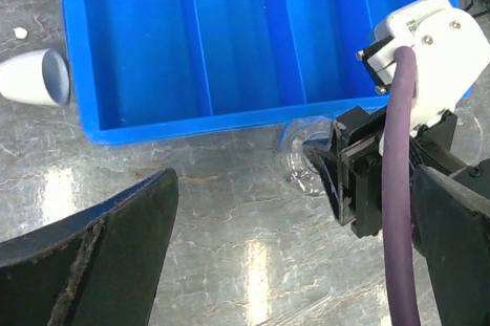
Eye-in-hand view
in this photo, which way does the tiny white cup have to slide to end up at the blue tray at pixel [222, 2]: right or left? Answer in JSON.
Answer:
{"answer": "right"}
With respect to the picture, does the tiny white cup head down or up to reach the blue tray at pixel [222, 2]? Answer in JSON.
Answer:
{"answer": "up"}
